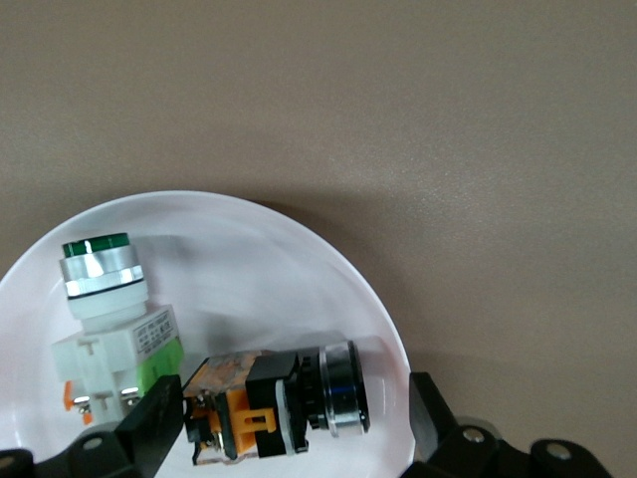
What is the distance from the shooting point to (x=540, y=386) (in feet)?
0.563

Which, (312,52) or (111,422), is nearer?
(111,422)

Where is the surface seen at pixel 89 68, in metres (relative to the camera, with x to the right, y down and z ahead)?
(-0.100, -0.074, 0.164)

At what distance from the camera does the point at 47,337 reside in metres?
0.169

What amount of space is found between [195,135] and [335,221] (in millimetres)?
71

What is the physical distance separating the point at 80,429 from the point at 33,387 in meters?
0.028

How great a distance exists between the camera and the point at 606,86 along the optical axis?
0.521 feet

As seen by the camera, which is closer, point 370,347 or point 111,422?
point 111,422

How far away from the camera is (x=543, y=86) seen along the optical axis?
0.160m

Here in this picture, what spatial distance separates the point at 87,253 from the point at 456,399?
0.544 feet

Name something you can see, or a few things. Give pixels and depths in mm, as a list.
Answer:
- pink plate [249,250]: 166 mm
- green cap [97,245]: 143 mm
- orange switch [274,403]: 139 mm

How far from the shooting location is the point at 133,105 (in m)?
0.165

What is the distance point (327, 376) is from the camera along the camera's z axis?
0.146 m

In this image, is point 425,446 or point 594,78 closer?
point 425,446

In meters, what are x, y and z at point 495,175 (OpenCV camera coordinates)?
(0.074, -0.028, 0.164)

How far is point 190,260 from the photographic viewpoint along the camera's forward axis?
16.8cm

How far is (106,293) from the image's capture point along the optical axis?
144mm

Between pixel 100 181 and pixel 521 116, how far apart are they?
184 mm
